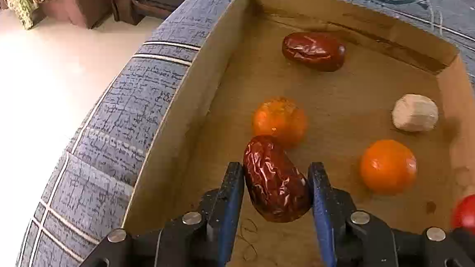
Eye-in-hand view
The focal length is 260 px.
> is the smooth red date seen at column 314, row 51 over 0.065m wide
no
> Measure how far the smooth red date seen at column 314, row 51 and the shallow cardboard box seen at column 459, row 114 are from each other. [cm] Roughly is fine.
That's roughly 14cm.
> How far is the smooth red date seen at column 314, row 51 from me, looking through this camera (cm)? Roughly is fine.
The camera is 17cm from the smooth red date seen at column 314, row 51.
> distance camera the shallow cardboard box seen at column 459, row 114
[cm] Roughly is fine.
I'd estimate 17cm.
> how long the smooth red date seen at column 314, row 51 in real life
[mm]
I'd say 46mm.
